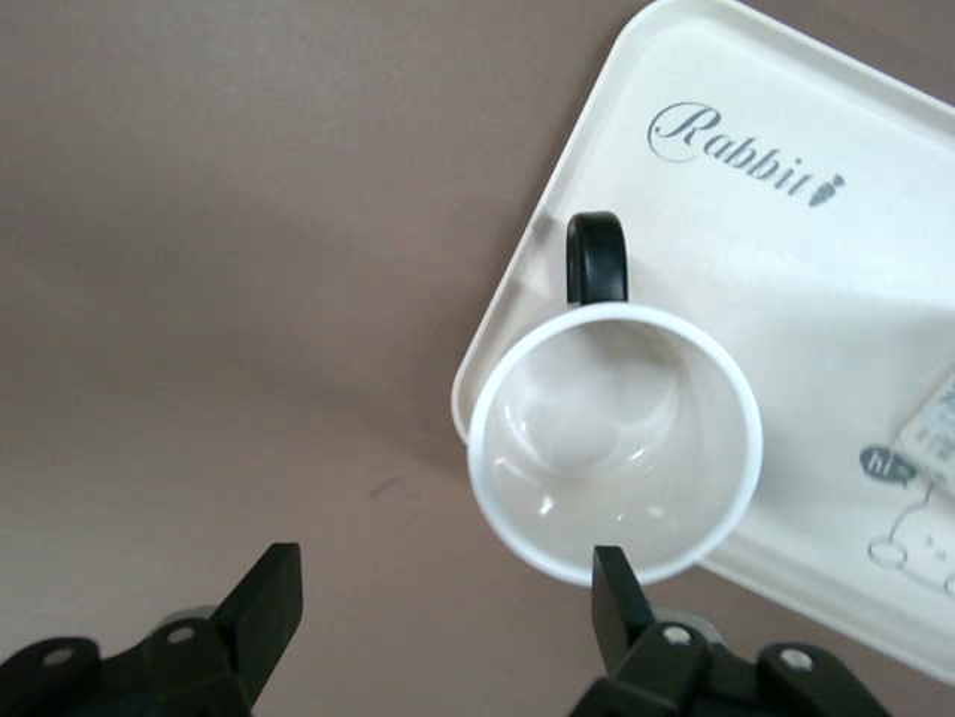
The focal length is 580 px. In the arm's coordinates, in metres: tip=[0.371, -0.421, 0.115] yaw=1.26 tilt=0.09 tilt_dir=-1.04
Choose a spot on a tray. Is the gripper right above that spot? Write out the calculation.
Tray: at (773, 175)
Spot straight below the gripper: (475, 455)
Offset right in the picture ≈ 0.134 m
Offset up in the picture ≈ 0.127 m
Picture right, in the arm's axes = (cos(yaw), sin(yaw)) = (cos(1.26), sin(1.26)) = (0.306, 0.952)
Picture up, in the arm's axes = (-sin(yaw), cos(yaw)) = (-0.952, 0.306)
Move = offset right × picture right + offset up × picture up = 0.134 × (0.306, 0.952) + 0.127 × (-0.952, 0.306) = (-0.080, 0.166) m
Goal = tip + move = (0.371, -0.421) + (-0.080, 0.166) = (0.291, -0.255) m
Distance to move = √((-0.080)² + 0.166²) = 0.184 m
Lined up (within 0.02 m)? 0.184 ≥ 0.02, so no
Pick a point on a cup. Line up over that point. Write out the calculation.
Cup: at (615, 433)
Spot straight below the gripper: (475, 455)
Offset right in the picture ≈ 0.067 m
Offset up in the picture ≈ 0.012 m
Picture right, in the arm's axes = (cos(yaw), sin(yaw)) = (cos(1.26), sin(1.26)) = (0.306, 0.952)
Picture up, in the arm's axes = (-sin(yaw), cos(yaw)) = (-0.952, 0.306)
Move = offset right × picture right + offset up × picture up = 0.067 × (0.306, 0.952) + 0.012 × (-0.952, 0.306) = (0.009, 0.067) m
Goal = tip + move = (0.371, -0.421) + (0.009, 0.067) = (0.380, -0.354) m
Distance to move = √(0.009² + 0.067²) = 0.068 m
Lined up to begin with (within 0.02 m)? 0.068 ≥ 0.02, so no
